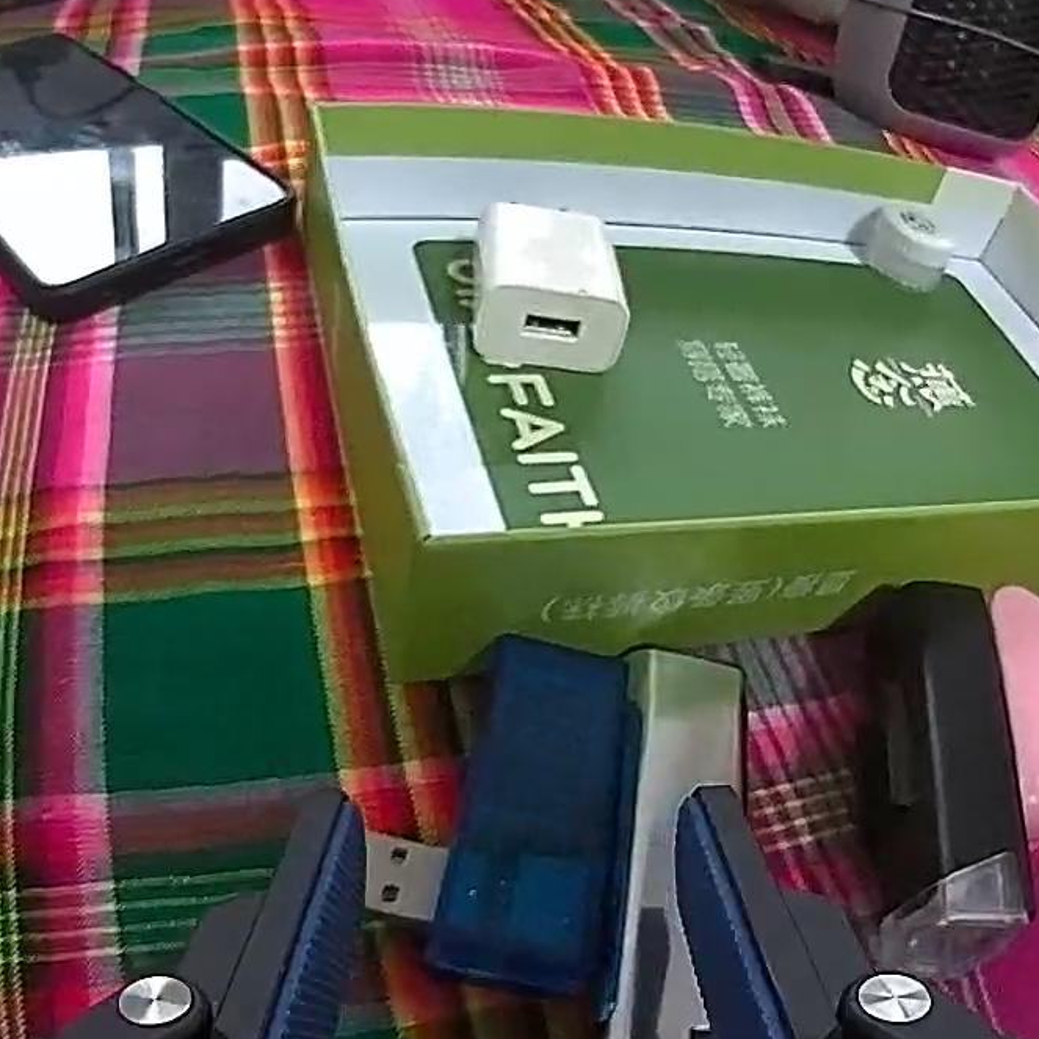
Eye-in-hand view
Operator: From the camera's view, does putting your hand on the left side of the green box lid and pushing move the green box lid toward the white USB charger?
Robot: no
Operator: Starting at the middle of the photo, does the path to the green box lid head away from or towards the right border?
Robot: towards
